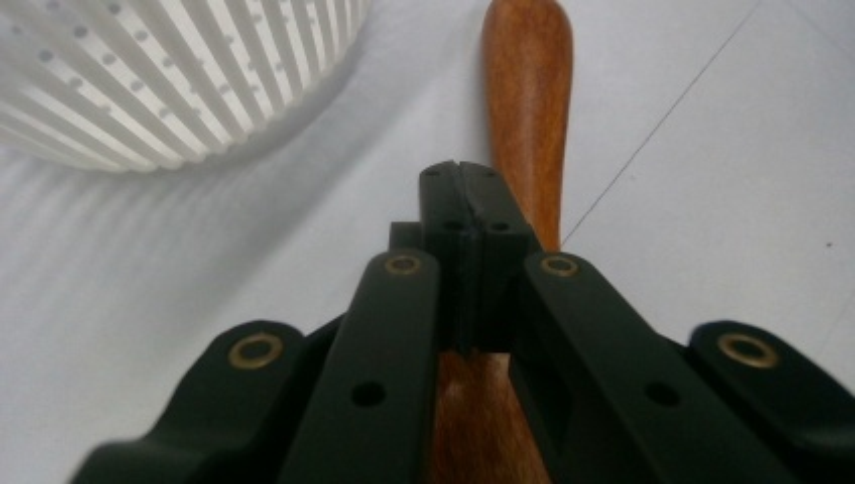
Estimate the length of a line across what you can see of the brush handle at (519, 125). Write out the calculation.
Physical size ≈ 2.2 cm
Edge pixels: (491, 125), (565, 125)
Size in pixels = 565 - 491 = 74 px
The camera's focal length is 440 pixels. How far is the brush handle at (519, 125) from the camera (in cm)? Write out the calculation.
Distance = focal length * physical size / size in pixels = 440 * 2.2 / 74 = 13.1 cm
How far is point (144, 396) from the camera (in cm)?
11.7
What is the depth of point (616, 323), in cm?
6.5
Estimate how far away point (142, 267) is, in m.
0.123
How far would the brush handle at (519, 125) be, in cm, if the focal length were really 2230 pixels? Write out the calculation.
Distance = focal length * physical size / size in pixels = 2230 * 2.2 / 74 = 66.3 cm
